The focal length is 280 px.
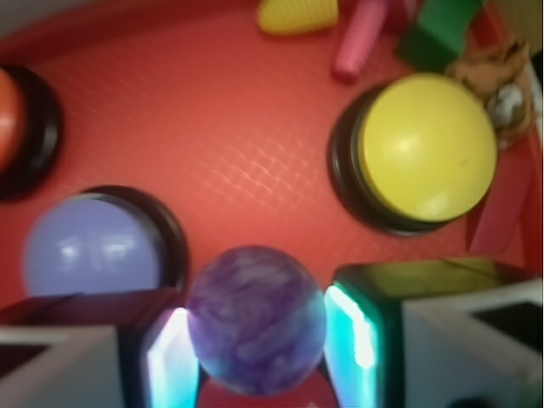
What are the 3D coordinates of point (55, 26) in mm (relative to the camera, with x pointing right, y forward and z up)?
(-121, 152, 108)

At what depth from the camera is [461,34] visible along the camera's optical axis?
144 millimetres

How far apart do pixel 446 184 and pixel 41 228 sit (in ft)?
0.645

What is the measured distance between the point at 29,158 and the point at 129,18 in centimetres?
10.0

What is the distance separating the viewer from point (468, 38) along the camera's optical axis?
0.167 metres

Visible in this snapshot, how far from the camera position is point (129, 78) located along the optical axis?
165 millimetres

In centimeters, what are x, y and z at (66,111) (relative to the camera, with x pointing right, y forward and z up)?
(-11.7, 16.4, 5.9)

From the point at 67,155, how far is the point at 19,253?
0.069 meters

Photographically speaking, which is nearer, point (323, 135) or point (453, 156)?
point (453, 156)

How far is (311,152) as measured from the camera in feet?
0.540

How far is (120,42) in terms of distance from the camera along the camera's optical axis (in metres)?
0.165

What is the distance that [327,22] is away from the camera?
6.09 inches

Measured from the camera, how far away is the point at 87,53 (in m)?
0.165

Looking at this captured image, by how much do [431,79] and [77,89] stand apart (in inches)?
7.87

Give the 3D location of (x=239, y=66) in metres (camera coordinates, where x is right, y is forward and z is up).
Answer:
(-0.011, 0.165, 0.084)

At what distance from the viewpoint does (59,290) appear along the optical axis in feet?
0.425

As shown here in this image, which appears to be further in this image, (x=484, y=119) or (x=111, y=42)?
(x=111, y=42)

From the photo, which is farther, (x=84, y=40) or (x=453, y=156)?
(x=84, y=40)

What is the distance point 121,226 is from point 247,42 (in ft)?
0.420

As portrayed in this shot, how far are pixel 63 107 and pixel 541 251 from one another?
31.4cm

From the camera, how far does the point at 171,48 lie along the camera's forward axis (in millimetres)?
165
